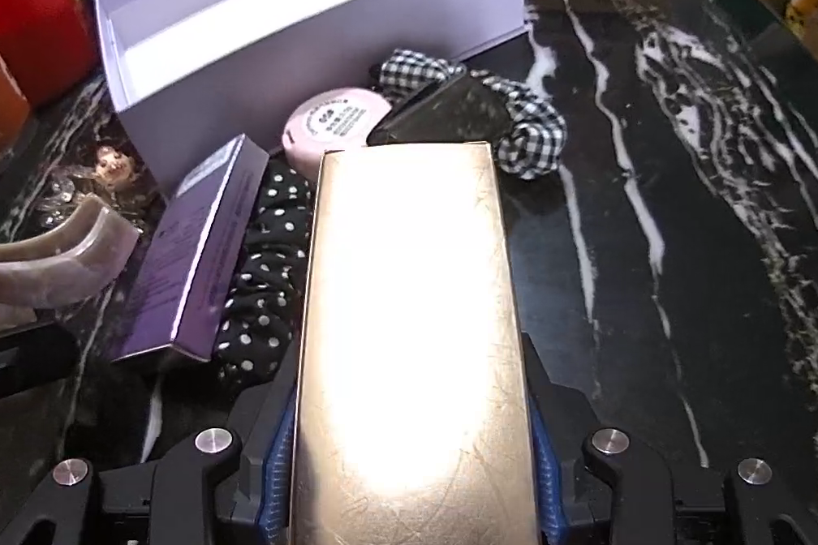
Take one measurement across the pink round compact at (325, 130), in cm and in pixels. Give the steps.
Actual size: about 4.9 cm
Endpoints: (287, 160), (376, 92)
Size in pixels = sqrt((376 - 287)^2 + (160 - 92)^2) = 112 px
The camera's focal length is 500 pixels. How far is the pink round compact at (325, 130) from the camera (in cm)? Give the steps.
Distance = focal length * actual size / size in pixels = 500 * 4.9 / 112 = 21.9 cm
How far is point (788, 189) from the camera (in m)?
0.182
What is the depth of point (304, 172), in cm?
20.1
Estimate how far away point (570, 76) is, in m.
0.247
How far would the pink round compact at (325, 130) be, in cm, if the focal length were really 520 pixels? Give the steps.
Distance = focal length * actual size / size in pixels = 520 * 4.9 / 112 = 22.8 cm
